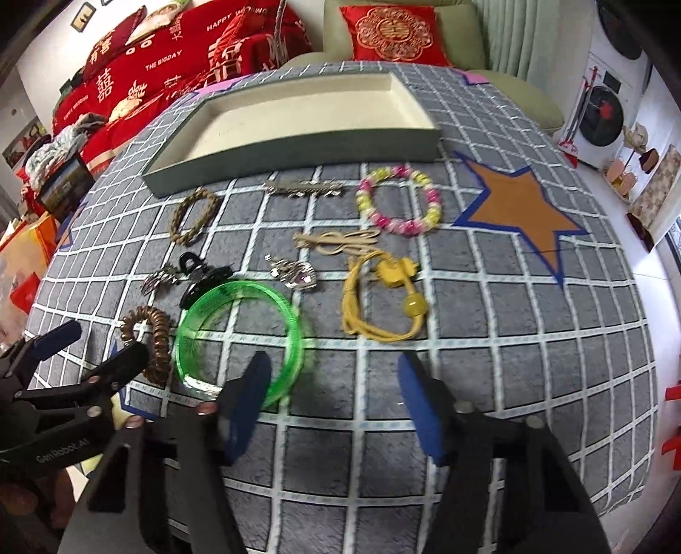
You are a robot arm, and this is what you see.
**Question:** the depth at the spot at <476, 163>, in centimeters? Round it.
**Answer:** 21 centimeters

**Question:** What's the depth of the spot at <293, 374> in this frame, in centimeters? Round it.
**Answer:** 13 centimeters

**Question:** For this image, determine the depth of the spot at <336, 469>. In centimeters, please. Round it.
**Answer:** 11 centimeters

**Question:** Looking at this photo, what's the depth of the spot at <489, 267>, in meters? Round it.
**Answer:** 0.15 meters

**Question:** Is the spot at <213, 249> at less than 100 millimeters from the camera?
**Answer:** no

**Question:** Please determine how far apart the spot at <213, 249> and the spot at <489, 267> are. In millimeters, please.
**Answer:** 197 millimeters

